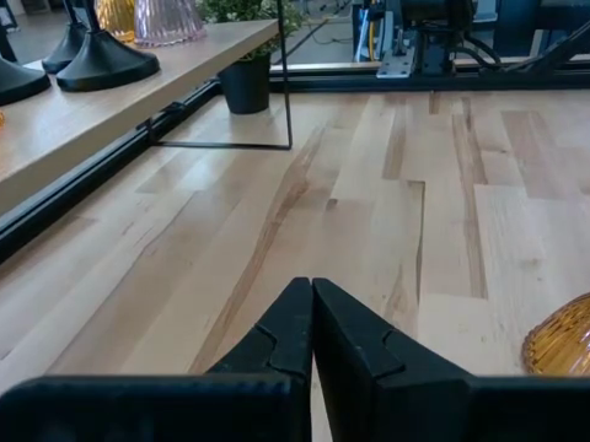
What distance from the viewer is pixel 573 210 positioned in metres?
0.344

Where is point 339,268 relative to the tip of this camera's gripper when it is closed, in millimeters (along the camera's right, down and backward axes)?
(30, 16, -198)

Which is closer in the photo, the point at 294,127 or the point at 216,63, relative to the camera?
the point at 216,63

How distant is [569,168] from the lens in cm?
39.8

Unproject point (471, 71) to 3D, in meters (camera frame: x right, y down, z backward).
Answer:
(0.271, -0.230, -0.626)

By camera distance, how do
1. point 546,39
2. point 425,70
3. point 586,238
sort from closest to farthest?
1. point 586,238
2. point 425,70
3. point 546,39

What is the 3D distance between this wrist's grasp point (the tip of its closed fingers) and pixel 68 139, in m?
0.141

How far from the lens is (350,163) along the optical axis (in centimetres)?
44.7

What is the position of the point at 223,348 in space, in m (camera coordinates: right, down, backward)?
(-0.047, 0.082, -0.254)

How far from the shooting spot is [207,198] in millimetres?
413

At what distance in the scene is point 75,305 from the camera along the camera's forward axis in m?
0.297

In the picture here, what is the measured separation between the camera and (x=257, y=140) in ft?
1.717

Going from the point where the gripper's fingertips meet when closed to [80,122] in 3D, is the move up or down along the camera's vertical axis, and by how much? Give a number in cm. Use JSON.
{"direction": "up", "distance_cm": 7.0}

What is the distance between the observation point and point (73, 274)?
1.076 feet

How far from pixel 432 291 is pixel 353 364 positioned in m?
0.231

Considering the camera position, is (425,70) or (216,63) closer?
(216,63)

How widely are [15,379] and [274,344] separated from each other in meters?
0.263

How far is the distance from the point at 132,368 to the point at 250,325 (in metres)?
0.079

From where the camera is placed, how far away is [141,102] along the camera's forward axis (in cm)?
22.0

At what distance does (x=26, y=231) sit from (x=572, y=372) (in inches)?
17.43

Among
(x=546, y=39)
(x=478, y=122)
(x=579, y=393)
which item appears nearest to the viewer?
(x=579, y=393)

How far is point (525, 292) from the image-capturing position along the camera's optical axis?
0.273m

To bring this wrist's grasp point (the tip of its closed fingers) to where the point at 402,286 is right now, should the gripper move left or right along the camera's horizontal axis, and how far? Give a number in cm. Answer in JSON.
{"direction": "right", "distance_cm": 7.2}

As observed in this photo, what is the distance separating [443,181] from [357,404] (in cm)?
36.6

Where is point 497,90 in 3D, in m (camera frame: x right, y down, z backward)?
(0.296, -0.192, -0.597)

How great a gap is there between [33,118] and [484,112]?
1.686ft

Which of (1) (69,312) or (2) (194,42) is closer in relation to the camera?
(1) (69,312)
